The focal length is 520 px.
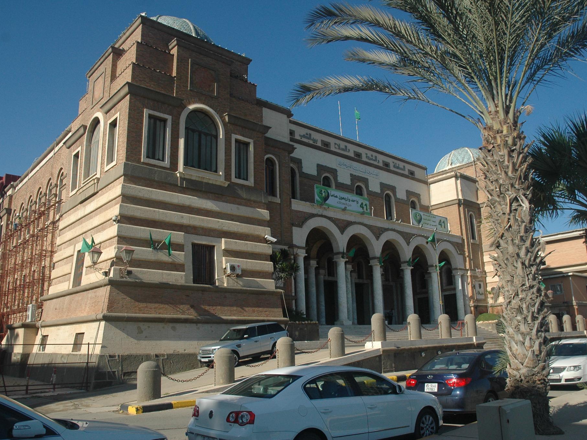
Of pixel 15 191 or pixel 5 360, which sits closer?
pixel 5 360

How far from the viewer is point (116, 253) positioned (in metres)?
18.4

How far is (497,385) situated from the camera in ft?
36.5

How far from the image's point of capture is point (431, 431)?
855 cm

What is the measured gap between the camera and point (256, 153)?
24.0 m

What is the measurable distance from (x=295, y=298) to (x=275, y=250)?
2.43 m

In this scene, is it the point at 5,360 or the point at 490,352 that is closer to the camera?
the point at 490,352

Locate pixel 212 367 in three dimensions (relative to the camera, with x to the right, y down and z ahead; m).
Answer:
(-2.70, 4.92, 17.45)

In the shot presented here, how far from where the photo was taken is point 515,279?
28.4ft

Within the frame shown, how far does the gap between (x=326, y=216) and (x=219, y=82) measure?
953cm

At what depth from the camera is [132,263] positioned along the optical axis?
18.8 m

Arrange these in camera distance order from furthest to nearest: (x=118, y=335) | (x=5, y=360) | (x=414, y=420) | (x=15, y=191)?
(x=15, y=191) → (x=5, y=360) → (x=118, y=335) → (x=414, y=420)

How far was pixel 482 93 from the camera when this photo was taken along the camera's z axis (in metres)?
9.99

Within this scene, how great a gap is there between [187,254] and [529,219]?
14192 millimetres

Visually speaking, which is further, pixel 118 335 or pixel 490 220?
pixel 118 335

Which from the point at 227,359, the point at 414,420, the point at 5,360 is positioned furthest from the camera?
the point at 5,360

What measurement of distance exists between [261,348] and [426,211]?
79.9 ft

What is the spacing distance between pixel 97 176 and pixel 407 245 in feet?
65.2

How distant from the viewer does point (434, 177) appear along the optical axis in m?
40.5

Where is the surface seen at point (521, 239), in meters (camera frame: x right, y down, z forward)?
(3.80, 0.33, 8.75)

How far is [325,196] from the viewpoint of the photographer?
93.5 feet

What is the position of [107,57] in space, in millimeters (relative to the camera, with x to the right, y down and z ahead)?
(-8245, -7172, 23085)

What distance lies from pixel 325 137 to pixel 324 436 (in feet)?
91.1
